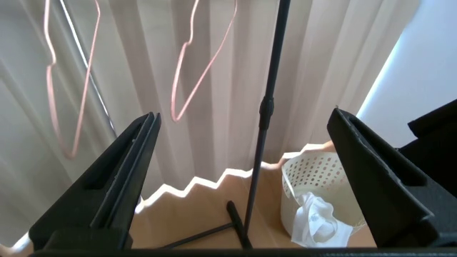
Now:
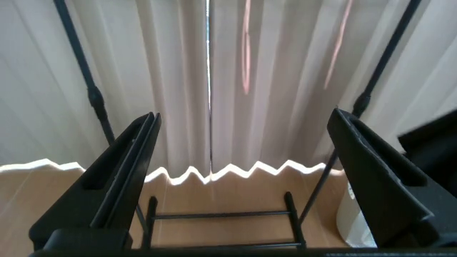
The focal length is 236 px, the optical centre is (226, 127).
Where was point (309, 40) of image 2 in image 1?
[205, 42]
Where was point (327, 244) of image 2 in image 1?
[276, 245]
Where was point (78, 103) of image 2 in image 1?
out of view
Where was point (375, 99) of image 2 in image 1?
[290, 89]
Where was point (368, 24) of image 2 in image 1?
[262, 17]
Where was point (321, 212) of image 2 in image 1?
[265, 212]
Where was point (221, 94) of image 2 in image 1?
[121, 120]
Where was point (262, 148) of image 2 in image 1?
[192, 162]
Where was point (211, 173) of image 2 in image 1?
[141, 203]
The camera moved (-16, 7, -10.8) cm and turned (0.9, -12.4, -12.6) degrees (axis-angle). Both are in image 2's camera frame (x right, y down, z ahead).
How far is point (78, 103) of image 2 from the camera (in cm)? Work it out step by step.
Match in image 1: out of view, so can't triangulate
Estimated depth ≈ 104.3 cm
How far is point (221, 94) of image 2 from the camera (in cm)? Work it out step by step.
Match in image 1: (121, 120)
Lens distortion: small
With the camera's turn undone = (121, 120) rotated by (-0.9, 12.4, 12.6) degrees = (181, 108)
Shift in x = 181 − 221 = -40 px
Pixels from centre = 181 − 226 = -45 px
Depth = (focal length × move right − pixels from centre × move ahead) / shift = (236 × (-16) − (-45) × (-10.8)) / (-40) = (-3776 − 486) / (-40) = -4262 / (-40) = 106.5 cm
